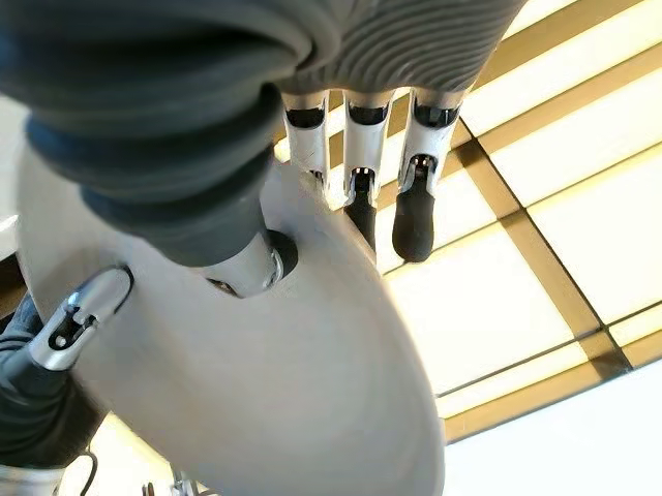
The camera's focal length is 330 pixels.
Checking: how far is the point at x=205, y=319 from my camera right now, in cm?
roughly 17.4 centimetres
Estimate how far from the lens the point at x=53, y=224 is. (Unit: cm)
roughly 17.4 centimetres
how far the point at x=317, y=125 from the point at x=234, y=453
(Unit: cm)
roughly 18.2 centimetres
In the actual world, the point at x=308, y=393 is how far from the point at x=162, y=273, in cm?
roughly 9.7 centimetres
